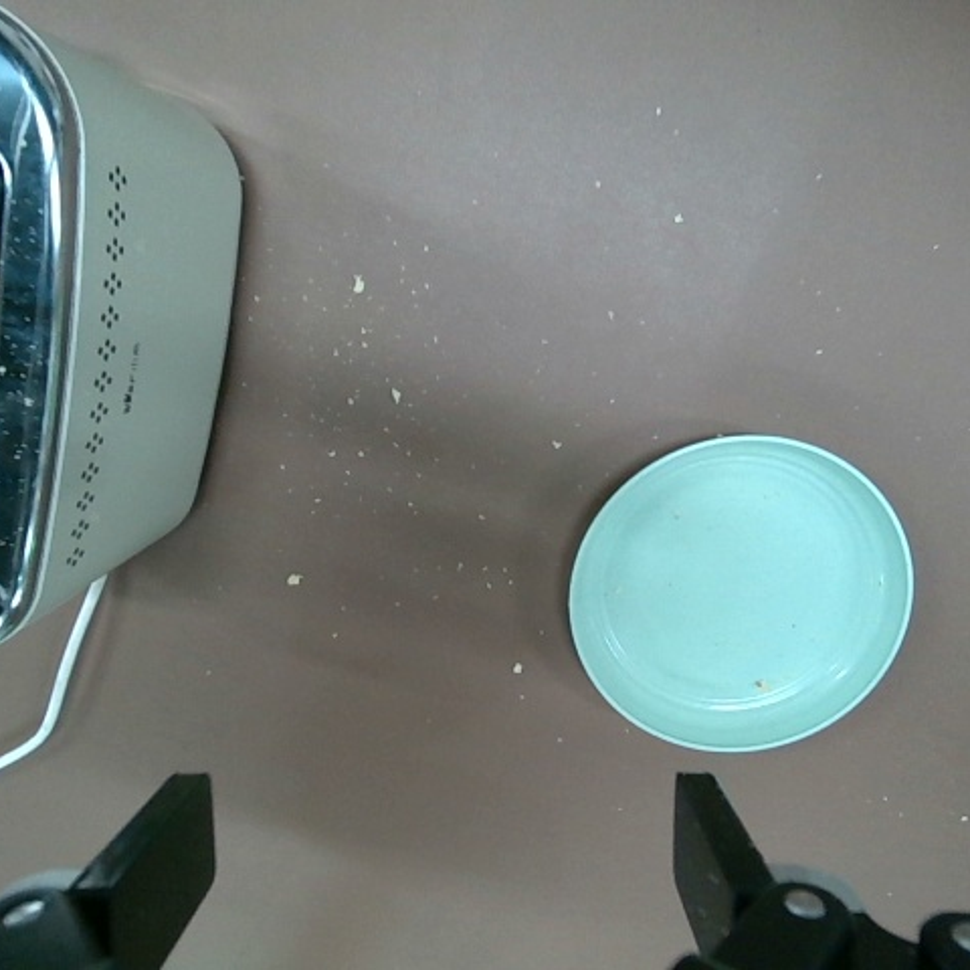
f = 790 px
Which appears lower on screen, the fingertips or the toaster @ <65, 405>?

the fingertips

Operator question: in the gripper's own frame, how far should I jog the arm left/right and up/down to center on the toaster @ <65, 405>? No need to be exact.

6 in to the left / 3 in up

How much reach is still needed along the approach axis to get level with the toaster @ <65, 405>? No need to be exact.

~5 in

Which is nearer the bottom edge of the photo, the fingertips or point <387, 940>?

point <387, 940>

